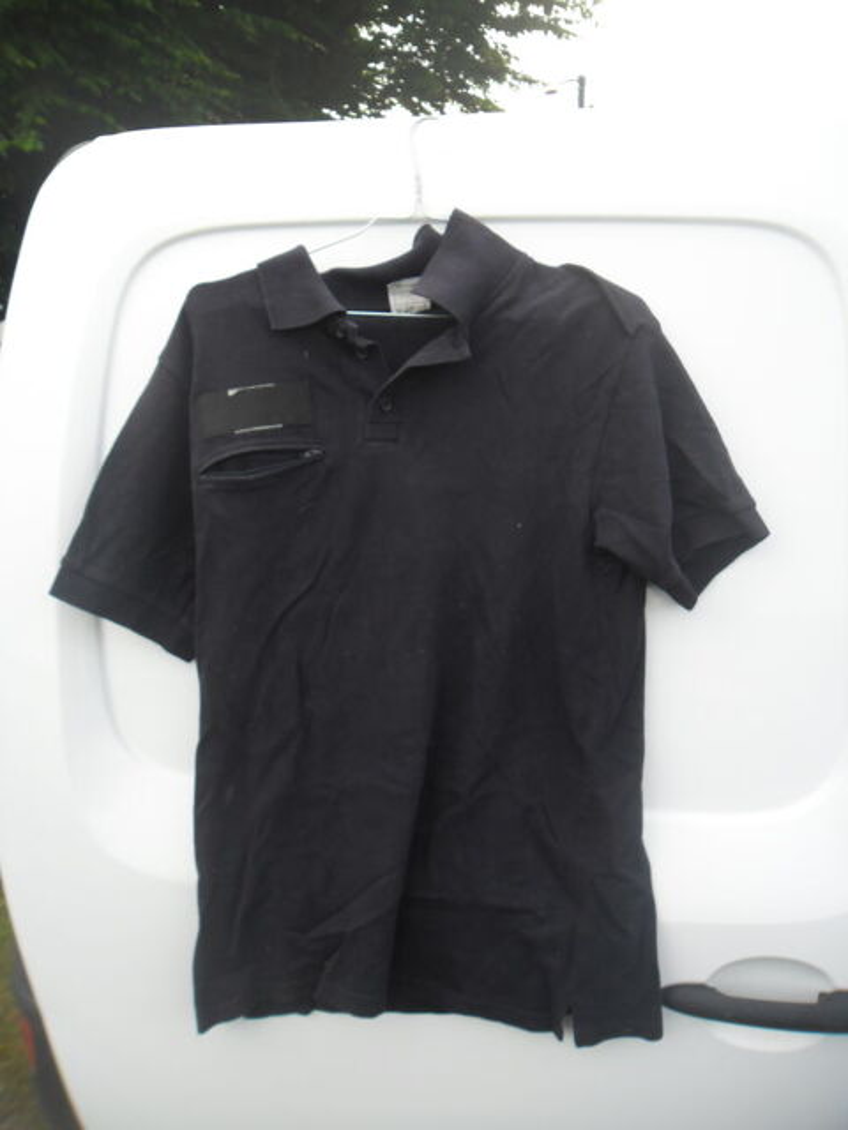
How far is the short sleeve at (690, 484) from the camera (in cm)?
84.0
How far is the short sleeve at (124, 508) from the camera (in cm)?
86.0
